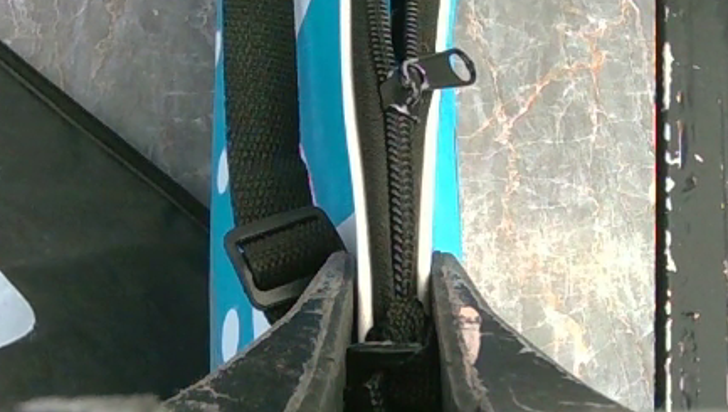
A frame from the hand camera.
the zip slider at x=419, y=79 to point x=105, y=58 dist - 293 mm
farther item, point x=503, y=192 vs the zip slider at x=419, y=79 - Point x=503, y=192
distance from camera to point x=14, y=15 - 380 mm
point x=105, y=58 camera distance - 383 mm
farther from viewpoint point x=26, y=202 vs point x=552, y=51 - Point x=552, y=51
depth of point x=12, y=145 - 353 mm
